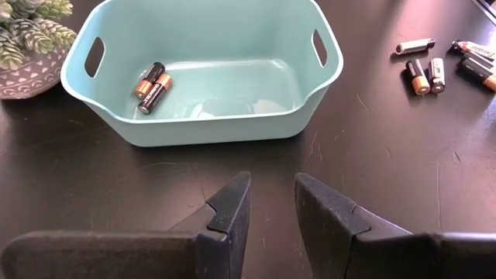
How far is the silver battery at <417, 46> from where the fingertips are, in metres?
Around 0.321 m.
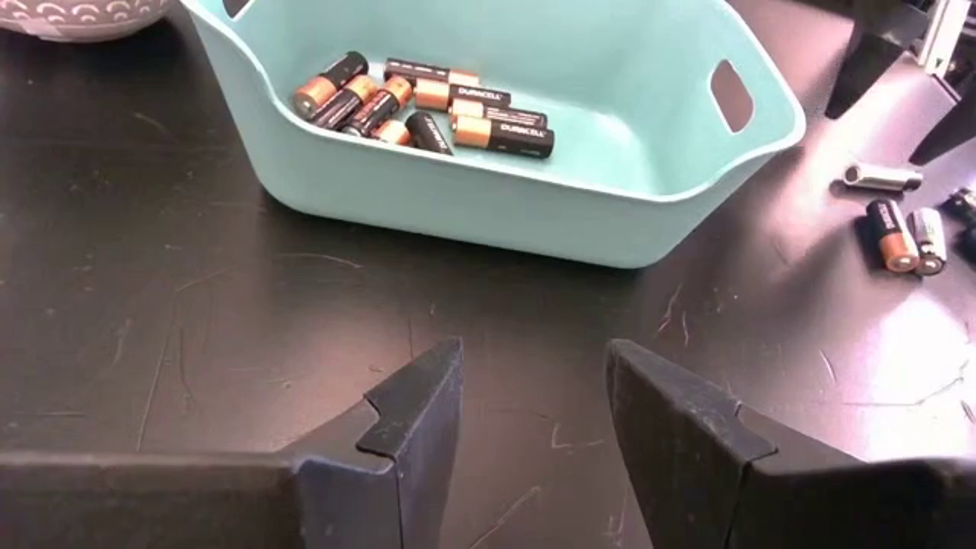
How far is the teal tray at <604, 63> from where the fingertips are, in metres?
Around 0.231 m.
